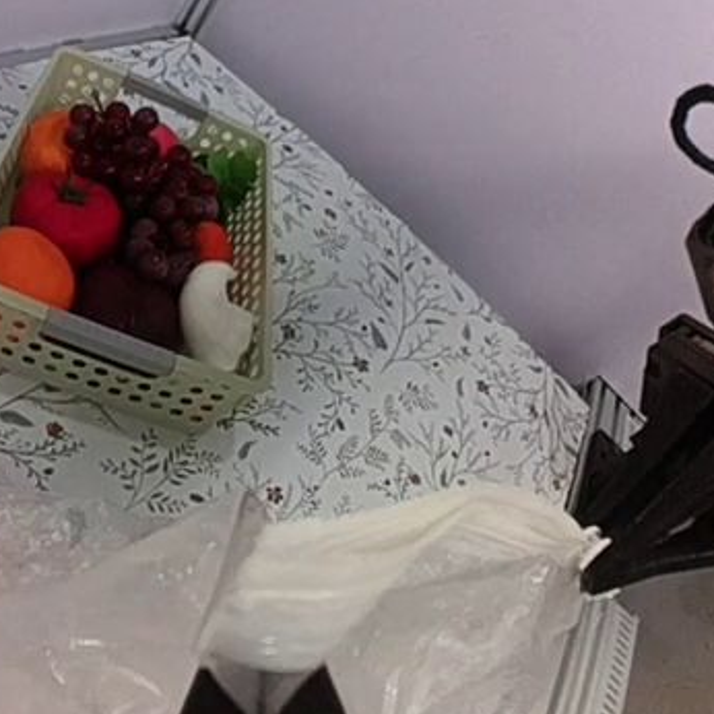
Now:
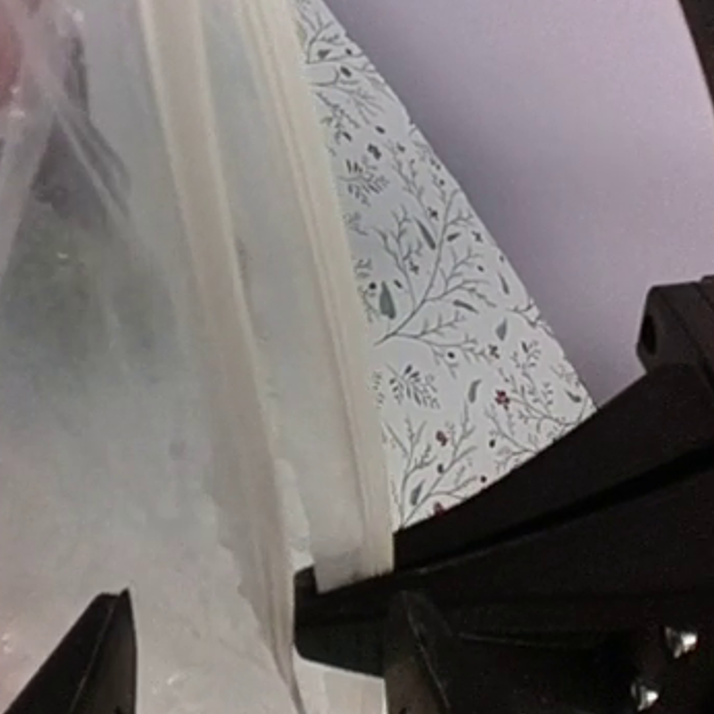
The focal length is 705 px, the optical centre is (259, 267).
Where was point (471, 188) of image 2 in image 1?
[409, 218]
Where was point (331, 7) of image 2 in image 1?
[258, 91]
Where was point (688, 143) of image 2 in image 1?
[581, 144]
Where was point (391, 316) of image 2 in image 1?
[384, 348]
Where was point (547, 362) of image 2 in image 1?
[508, 346]
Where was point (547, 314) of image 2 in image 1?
[496, 307]
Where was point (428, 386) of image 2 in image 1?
[427, 394]
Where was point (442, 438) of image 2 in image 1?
[449, 430]
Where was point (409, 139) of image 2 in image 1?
[352, 192]
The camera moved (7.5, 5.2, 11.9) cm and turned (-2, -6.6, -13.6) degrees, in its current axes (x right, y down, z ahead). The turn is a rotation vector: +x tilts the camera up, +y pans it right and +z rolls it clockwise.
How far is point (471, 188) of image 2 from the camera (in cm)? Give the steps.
Match in image 1: (409, 218)
Lens distortion: too large to triangulate
Estimated depth ≈ 74.9 cm
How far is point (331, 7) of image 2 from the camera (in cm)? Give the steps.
Match in image 1: (258, 91)
Lens distortion: too large to triangulate
Estimated depth ≈ 81.5 cm
